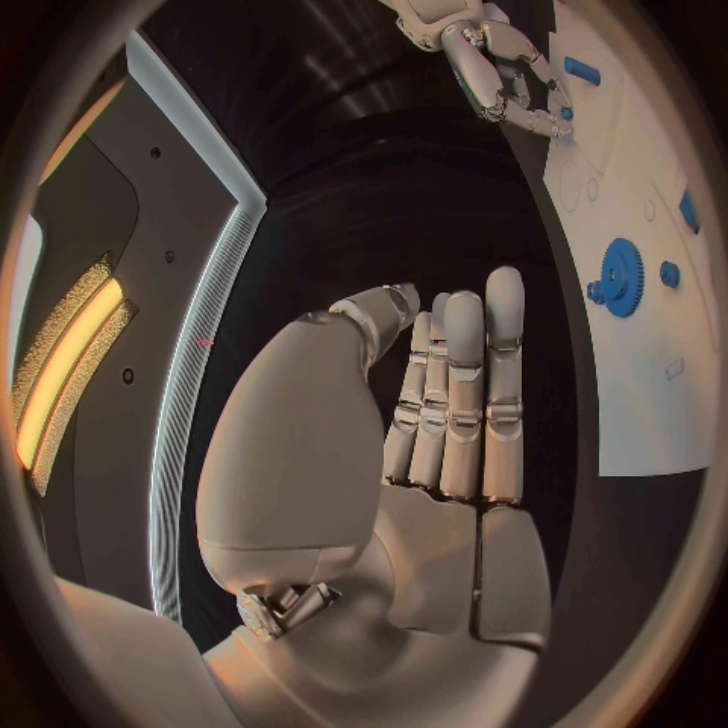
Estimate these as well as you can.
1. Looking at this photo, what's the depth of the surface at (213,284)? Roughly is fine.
5 ft
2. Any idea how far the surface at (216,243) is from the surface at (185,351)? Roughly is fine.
3 ft
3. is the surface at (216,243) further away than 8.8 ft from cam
no
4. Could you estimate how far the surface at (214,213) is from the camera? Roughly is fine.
5 ft
